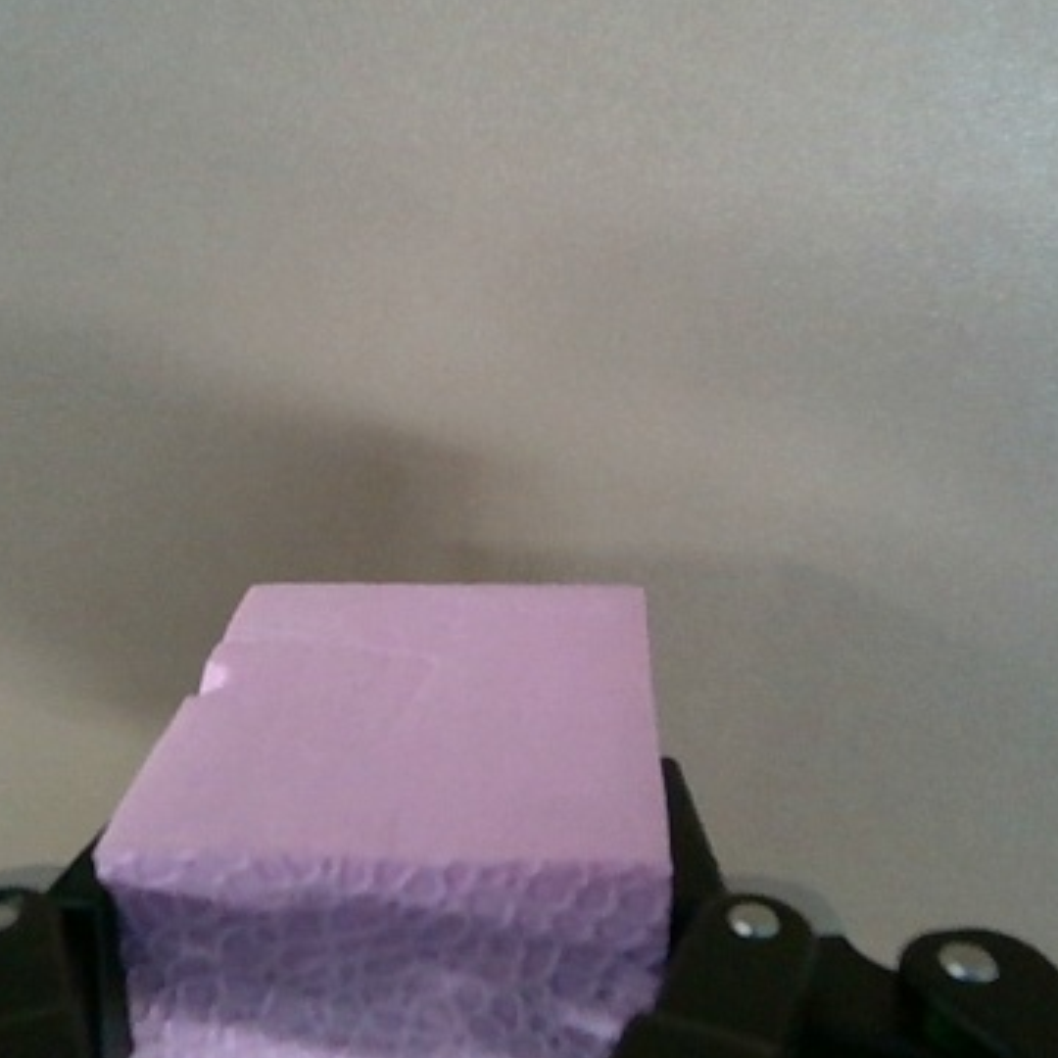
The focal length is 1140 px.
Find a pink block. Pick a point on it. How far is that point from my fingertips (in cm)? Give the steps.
Where the fingertips would meet: at (419, 843), depth: about 16.4 cm
Pink block: at (386, 853), depth: about 11.5 cm
Forward = object depth - fingertip depth = 11.5 - 16.4 = -4.9 cm
Right of the fingertips: about 0.0 cm
Down from the fingertips: about -1.8 cm
Total distance = sqrt(forward^2 + right^2 + down^2) = sqrt((-4.9)^2 + 0.0^2 + (-1.8)^2) = 5.2 cm
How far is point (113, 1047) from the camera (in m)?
0.114
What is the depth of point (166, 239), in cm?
20.9
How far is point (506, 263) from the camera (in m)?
0.207
